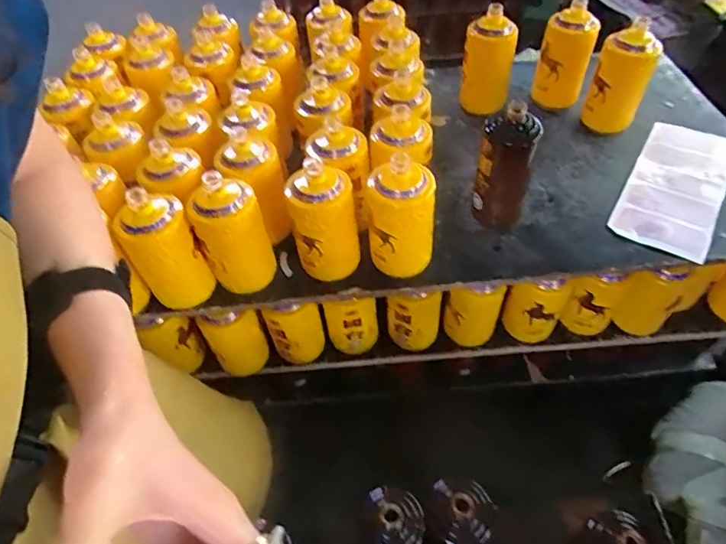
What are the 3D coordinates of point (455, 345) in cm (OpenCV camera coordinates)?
(17.1, 13.6, 89.8)

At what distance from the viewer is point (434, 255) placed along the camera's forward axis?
754 millimetres

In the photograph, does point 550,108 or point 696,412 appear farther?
point 550,108

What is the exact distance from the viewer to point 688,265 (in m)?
0.749

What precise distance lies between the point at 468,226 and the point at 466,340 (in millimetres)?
215

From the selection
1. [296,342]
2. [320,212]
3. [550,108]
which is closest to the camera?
[320,212]

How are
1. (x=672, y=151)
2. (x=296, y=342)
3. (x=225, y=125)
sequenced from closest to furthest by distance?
1. (x=225, y=125)
2. (x=296, y=342)
3. (x=672, y=151)

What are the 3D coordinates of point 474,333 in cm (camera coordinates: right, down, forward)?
(19.7, 10.8, 85.5)

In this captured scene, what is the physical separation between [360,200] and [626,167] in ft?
1.636

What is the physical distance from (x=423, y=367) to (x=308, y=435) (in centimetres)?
27.5

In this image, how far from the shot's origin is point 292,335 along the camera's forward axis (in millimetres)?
797

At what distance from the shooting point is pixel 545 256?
0.750 metres

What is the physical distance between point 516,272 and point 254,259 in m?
0.383

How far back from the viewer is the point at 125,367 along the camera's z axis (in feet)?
0.935

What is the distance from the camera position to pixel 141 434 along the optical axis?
0.256 metres

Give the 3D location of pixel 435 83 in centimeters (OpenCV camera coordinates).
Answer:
(15.5, -40.4, 104.0)

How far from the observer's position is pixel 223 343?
78.8 cm

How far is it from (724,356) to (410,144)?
1.264 m

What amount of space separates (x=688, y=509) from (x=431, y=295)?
0.573 metres

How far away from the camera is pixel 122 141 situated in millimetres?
739

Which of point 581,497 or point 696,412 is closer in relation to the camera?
point 581,497

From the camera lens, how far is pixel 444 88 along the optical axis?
1.019 metres
